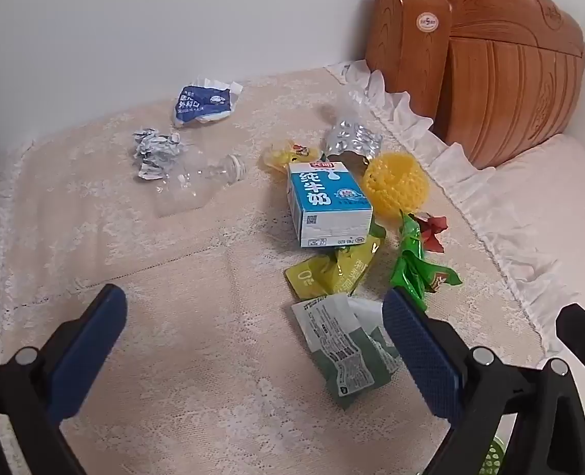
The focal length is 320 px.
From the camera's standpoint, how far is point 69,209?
0.318 metres

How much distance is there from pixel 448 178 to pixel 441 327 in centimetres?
36.5

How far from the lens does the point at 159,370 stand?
243 mm

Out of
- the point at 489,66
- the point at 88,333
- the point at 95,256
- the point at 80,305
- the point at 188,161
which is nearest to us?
the point at 88,333

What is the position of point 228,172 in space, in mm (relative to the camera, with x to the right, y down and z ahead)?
(-77, -78, 371)

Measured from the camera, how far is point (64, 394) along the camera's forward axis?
6.0cm

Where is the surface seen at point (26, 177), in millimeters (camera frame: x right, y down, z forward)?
(-387, -79, 336)

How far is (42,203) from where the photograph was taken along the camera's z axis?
0.318 metres

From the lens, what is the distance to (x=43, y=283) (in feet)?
0.870

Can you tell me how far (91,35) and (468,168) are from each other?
0.572 meters

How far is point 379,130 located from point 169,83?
1.106ft

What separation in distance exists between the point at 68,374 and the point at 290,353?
21.8cm

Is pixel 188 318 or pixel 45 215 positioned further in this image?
pixel 45 215

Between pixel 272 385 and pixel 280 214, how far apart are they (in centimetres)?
18.0

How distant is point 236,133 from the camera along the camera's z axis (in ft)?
1.353

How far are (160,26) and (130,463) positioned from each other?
20.58 inches

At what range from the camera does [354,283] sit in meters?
0.283

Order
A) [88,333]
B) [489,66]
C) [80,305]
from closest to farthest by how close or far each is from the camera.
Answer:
[88,333]
[80,305]
[489,66]

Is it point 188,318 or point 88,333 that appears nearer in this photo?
point 88,333

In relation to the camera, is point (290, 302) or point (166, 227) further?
point (166, 227)

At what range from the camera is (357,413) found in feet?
0.776

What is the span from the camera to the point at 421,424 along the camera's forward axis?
0.756 ft

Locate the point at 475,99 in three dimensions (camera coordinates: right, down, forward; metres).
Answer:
(0.407, -0.280, 0.552)
